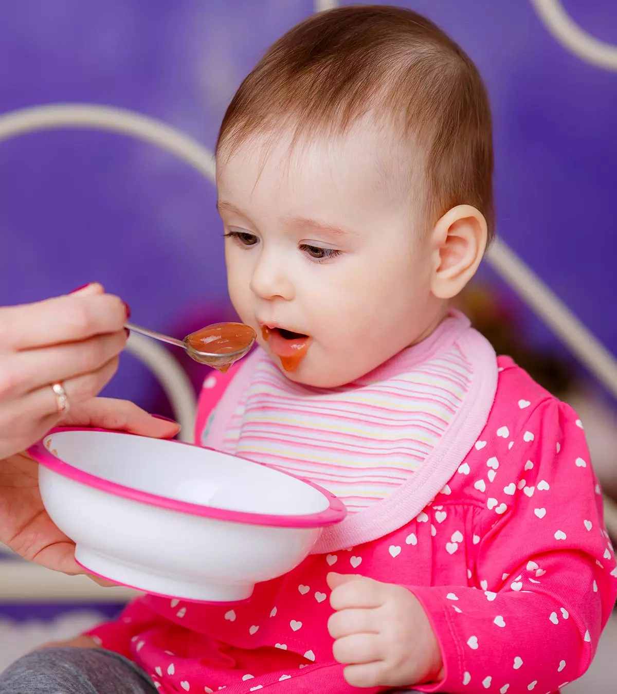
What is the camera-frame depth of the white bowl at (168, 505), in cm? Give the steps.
Opposite edges: (31, 446), (337, 521)
Real size across the line of sight: about 12.9 cm
Apparent size = sqrt((337 - 31)^2 + (521 - 446)^2) = 315 px
Focal length: about 1750 px
Distance from the camera = focal length * real size / apparent size = 1750 * 12.9 / 315 = 71.7 cm
